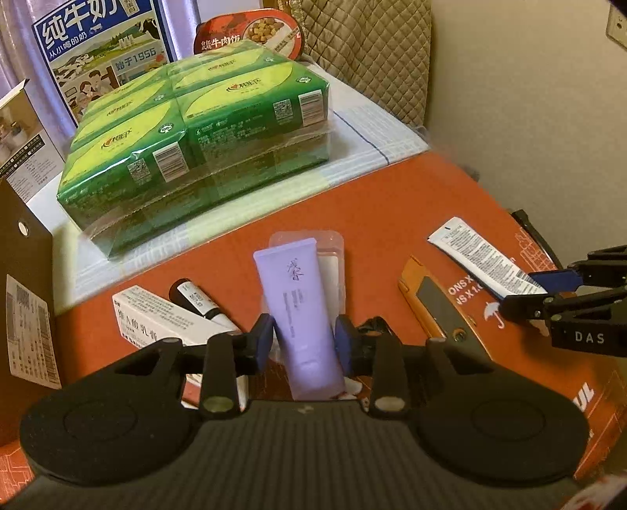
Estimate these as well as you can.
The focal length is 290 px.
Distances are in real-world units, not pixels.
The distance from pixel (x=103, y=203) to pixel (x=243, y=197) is 14 centimeters.
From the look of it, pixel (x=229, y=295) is 23 centimeters from the camera.
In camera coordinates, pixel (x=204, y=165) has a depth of 24 centimeters.
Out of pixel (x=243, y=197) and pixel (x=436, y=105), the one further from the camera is pixel (x=436, y=105).
